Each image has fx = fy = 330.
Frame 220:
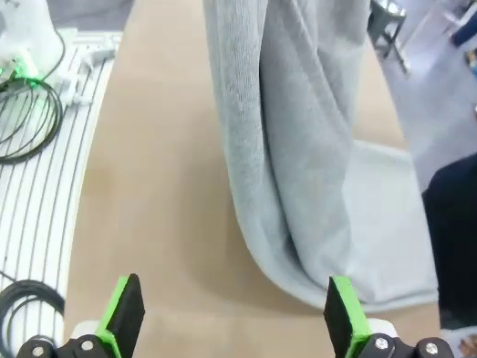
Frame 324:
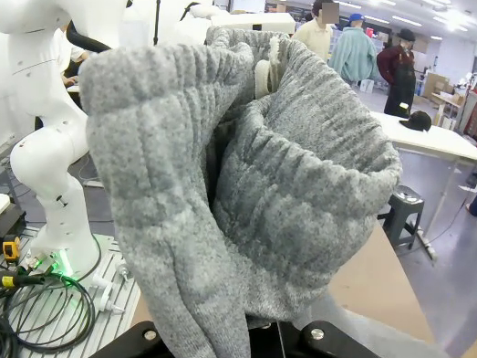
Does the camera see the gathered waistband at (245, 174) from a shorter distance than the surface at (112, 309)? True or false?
true
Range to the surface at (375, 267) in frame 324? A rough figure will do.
Approximately 29 inches.
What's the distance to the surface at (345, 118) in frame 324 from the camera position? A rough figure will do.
Around 4 inches.
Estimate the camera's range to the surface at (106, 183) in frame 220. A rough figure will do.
18 inches from the camera.
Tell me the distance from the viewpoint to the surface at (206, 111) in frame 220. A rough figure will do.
I'd say 22 inches.
